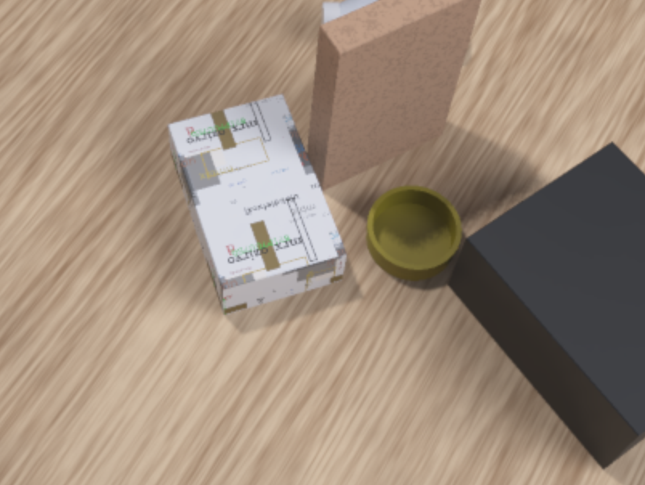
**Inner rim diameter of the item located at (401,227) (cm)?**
6.1

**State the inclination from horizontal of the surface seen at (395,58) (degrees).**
90

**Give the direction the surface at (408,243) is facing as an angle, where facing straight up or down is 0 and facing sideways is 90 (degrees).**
0

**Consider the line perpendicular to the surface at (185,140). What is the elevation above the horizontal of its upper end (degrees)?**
89

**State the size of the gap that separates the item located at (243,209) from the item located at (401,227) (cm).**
2.6

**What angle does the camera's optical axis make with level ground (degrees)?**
64

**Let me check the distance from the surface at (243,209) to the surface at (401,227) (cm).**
12.8

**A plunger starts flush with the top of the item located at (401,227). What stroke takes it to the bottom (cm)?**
2.0

